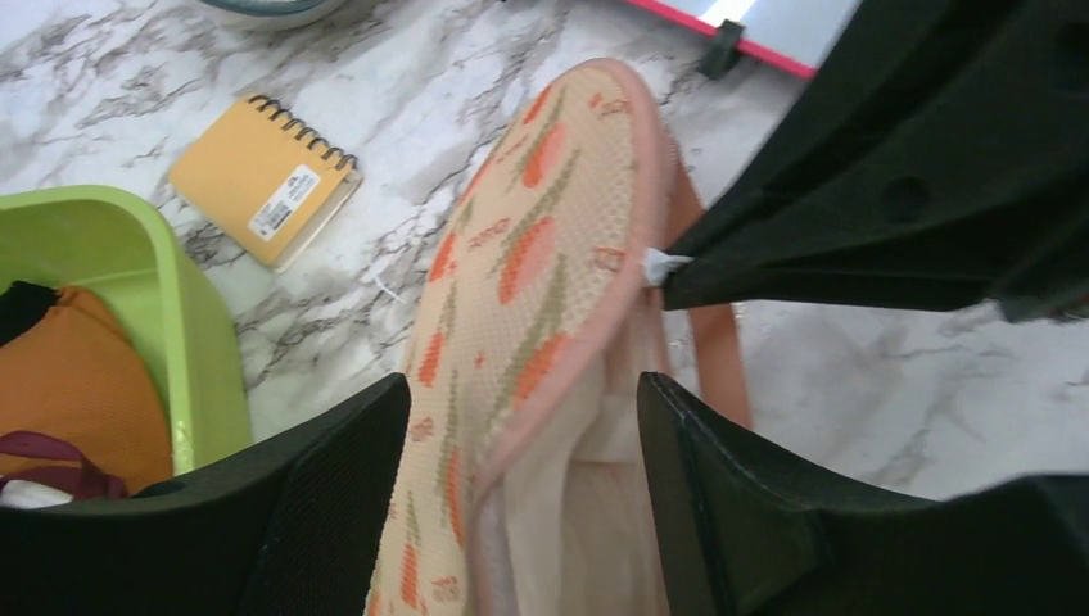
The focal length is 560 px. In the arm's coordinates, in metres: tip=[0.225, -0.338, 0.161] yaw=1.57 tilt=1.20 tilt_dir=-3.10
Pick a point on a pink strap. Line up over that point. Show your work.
Pink strap: pixel (85, 481)
Where the gripper would land: (522, 384)
Gap right in the image ≈ -0.212 m
Gap up in the image ≈ -0.021 m
Image right, in the arm's axes = (cos(yaw), sin(yaw)) = (cos(1.57), sin(1.57)) = (0.001, 1.000)
Image up, in the arm's axes = (-sin(yaw), cos(yaw)) = (-1.000, 0.001)
Move = gap right · image right + gap up · image up = -0.212 · (0.001, 1.000) + (-0.021) · (-1.000, 0.001) = (0.021, -0.212) m
Goal = tip + move = (0.225, -0.338) + (0.021, -0.212) = (0.246, -0.550) m
Distance to move = √(0.021² + (-0.212)²) = 0.213 m
Lined up before the move (within 0.02 m)? 0.213 ≥ 0.02, so no
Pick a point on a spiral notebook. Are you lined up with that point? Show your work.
Spiral notebook: pixel (258, 173)
Where the gripper would land: (522, 384)
Gap right in the image ≈ -0.186 m
Gap up in the image ≈ 0.163 m
Image right, in the arm's axes = (cos(yaw), sin(yaw)) = (cos(1.57), sin(1.57)) = (0.001, 1.000)
Image up, in the arm's axes = (-sin(yaw), cos(yaw)) = (-1.000, 0.001)
Move = gap right · image right + gap up · image up = -0.186 · (0.001, 1.000) + 0.163 · (-1.000, 0.001) = (-0.163, -0.186) m
Goal = tip + move = (0.225, -0.338) + (-0.163, -0.186) = (0.062, -0.524) m
Distance to move = √((-0.163)² + (-0.186)²) = 0.247 m
Lined up (within 0.02 m)? 0.247 ≥ 0.02, so no
